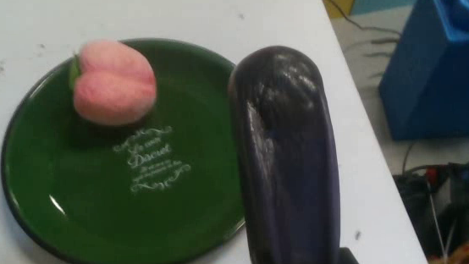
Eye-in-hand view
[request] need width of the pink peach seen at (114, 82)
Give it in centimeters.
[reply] 7.0 centimeters.
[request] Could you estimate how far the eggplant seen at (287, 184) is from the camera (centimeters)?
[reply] 17.4 centimeters.
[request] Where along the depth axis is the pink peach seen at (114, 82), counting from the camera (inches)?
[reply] 16.5 inches.
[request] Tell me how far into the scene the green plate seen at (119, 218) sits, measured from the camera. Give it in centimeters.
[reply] 40.8 centimeters.
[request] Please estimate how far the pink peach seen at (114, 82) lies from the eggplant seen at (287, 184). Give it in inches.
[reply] 11.0 inches.
